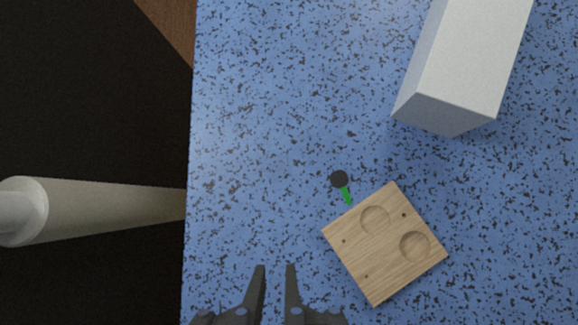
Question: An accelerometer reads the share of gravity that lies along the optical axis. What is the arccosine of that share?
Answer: 8 degrees

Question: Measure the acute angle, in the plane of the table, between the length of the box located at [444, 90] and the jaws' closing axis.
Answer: 67 degrees

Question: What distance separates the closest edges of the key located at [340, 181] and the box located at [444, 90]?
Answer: 9.2 centimeters

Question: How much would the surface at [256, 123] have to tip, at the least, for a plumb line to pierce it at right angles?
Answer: 0 degrees

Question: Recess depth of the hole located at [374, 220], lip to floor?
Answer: 0.5 centimeters

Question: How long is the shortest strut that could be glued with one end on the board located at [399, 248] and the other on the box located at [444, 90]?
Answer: 7.7 centimeters

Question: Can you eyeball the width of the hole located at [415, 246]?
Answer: 3.7 centimeters

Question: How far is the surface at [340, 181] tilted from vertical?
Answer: 90 degrees

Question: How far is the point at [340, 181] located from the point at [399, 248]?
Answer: 10.6 centimeters

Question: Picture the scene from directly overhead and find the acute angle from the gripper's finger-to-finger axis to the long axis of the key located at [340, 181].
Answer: 70 degrees

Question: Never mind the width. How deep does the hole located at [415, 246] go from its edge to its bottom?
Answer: 0.8 centimeters

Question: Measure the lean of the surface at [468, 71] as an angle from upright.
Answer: 90 degrees

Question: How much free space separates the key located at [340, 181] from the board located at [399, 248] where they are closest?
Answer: 0.5 centimeters

